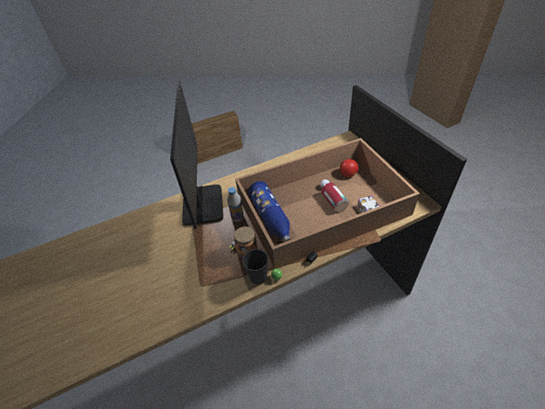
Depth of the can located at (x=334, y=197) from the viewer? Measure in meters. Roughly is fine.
1.4
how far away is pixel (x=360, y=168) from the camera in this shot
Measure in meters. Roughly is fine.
1.6
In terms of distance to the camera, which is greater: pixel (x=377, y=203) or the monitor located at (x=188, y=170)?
pixel (x=377, y=203)
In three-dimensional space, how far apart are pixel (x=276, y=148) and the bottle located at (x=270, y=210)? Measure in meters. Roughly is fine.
1.6
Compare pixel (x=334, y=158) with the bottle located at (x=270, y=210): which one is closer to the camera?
bottle located at (x=270, y=210)
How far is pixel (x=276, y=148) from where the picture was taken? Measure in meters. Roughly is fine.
2.9
